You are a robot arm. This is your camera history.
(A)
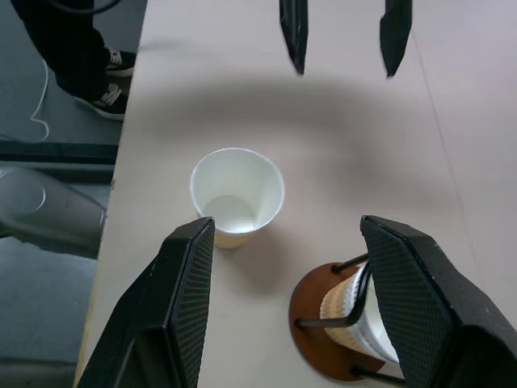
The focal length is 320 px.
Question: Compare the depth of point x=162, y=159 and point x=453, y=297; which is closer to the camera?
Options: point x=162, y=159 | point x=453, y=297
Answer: point x=453, y=297

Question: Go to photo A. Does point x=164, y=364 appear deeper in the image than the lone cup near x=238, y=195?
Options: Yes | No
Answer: No

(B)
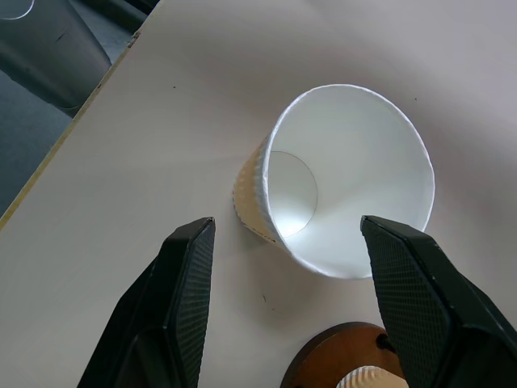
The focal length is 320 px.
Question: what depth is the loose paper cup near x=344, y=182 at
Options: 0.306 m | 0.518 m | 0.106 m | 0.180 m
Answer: 0.180 m

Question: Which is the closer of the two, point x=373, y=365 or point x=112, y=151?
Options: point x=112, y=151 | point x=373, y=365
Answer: point x=112, y=151

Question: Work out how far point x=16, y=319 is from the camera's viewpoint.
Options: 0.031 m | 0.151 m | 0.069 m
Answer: 0.151 m

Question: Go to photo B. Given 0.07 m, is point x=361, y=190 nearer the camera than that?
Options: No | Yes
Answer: No

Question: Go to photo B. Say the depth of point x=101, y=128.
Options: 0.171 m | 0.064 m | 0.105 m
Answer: 0.171 m

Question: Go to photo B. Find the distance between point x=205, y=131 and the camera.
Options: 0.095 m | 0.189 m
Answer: 0.189 m

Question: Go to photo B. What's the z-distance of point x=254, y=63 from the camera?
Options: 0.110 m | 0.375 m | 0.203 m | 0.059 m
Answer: 0.203 m

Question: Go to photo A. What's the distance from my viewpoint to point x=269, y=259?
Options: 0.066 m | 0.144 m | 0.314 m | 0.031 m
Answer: 0.314 m

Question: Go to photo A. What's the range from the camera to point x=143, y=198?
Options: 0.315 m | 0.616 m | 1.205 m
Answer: 0.315 m

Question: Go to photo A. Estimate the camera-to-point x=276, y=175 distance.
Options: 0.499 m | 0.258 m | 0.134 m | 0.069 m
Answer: 0.258 m

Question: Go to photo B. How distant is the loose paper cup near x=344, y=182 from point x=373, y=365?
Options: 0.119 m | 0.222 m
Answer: 0.119 m

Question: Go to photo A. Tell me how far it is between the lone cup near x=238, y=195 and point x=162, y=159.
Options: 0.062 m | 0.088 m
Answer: 0.088 m

